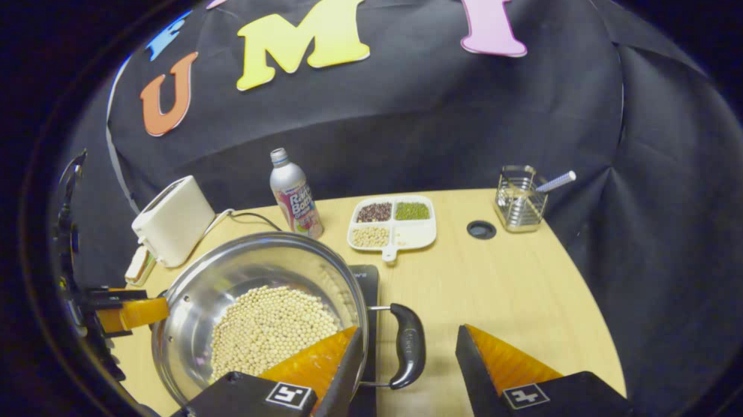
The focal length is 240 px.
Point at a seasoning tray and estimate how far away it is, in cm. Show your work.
Pixel: (410, 232)
Endpoints: (348, 231), (435, 226)
Size in pixels = √((435 − 348)² + (231 − 226)²) = 87 px
Actual size ≈ 15.9 cm
Distance from the camera = focal length × actual size / size in pixels = 240 × 15.9 / 87 = 43.9 cm
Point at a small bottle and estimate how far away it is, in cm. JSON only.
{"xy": [287, 178], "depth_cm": 35.1}
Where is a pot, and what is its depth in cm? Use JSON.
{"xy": [277, 258], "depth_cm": 25.4}
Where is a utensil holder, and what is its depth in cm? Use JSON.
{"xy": [517, 204], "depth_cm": 36.7}
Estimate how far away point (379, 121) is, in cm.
52.2
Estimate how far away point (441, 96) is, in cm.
47.4
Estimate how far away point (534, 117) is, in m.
0.49
